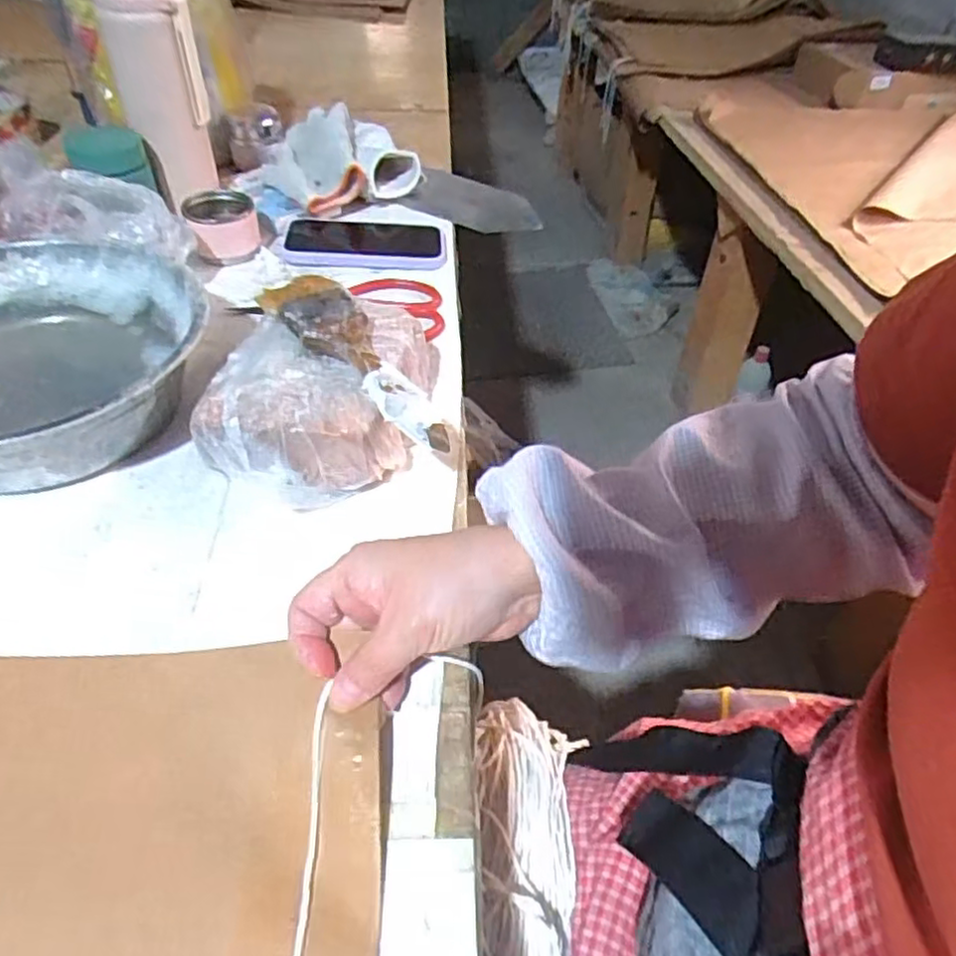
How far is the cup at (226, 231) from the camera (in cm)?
65.6
